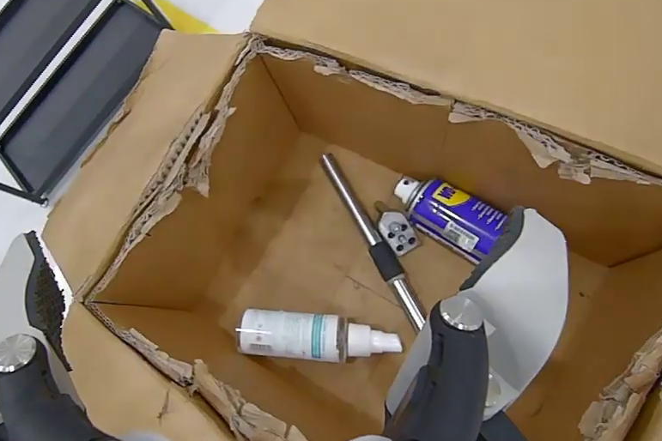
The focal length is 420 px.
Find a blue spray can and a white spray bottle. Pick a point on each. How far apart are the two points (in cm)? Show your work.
Blue spray can: at (455, 217), depth ≈ 32.3 cm
White spray bottle: at (307, 336), depth ≈ 34.1 cm
Offset across the image ≈ 15.3 cm
Depth offset = 34.1 - 32.3 = 1.8 cm
Total distance = √(offset across the image² + depth offset²) = √(15.3² + 1.8²) = 15.4 cm
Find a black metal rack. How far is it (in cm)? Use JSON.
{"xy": [5, 38], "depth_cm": 123.3}
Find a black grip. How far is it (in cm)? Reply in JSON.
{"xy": [385, 261], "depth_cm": 35.3}
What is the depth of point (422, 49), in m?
0.247
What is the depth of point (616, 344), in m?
0.239
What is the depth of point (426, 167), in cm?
34.2
